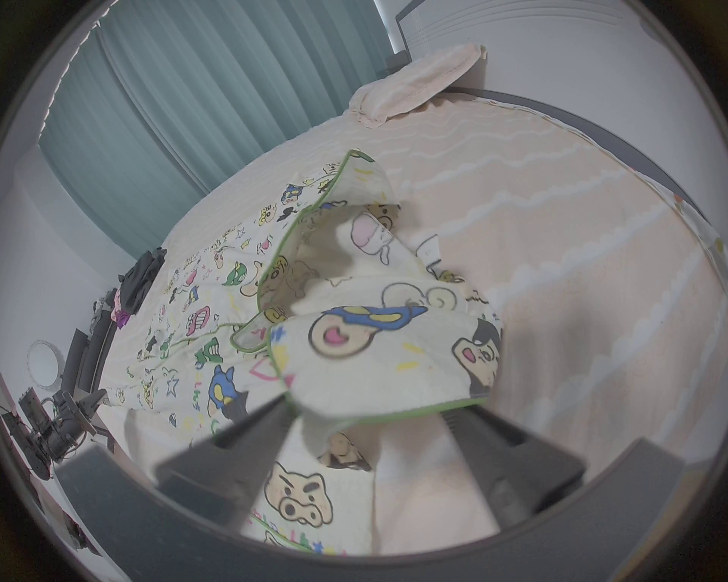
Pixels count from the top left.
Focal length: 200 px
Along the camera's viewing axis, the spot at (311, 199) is 26.1 centimetres out.
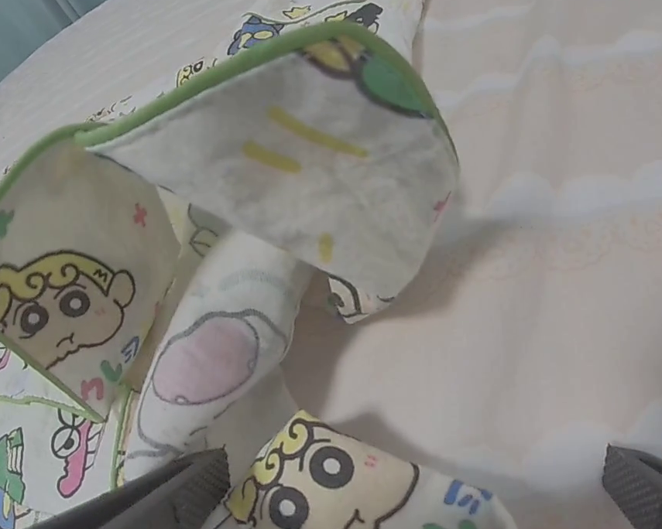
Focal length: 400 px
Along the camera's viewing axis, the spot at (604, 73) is 13.7 centimetres out.
